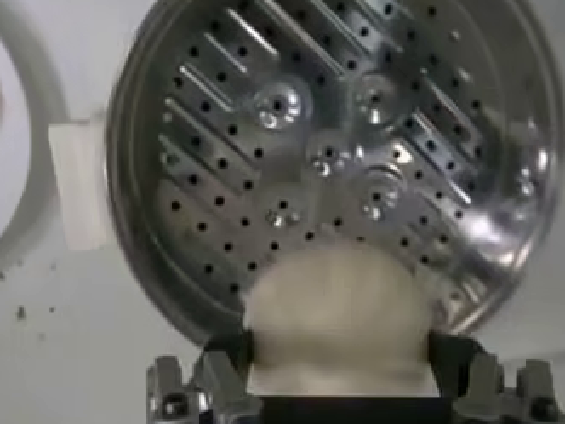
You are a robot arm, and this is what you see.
Tell me the distance from the viewpoint to the surface at 262,109. Reply in plain English.
The depth at the surface at 262,109 is 15.6 in.
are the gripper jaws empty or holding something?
holding something
So how far away from us is the surface at 462,79 in this picture? Reply in plain English.
Along the camera's viewing axis, the surface at 462,79 is 15.7 in out.
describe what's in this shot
A gripper holds a blurry, pale rounded item over a round, shiny metal pan with a perforated bottom, on a white surface with a few dark crumbs and part of a white round object at the left edge.
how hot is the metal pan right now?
can't tell from the photo
How far does the camera sit from the perforated steel basket @ 334,118? Reply in plain English.
From the viewpoint of this photo, the perforated steel basket @ 334,118 is 15.7 in away.
distance from camera to the surface at 526,34? Reply in plain English.
From the viewpoint of this photo, the surface at 526,34 is 13.4 in away.
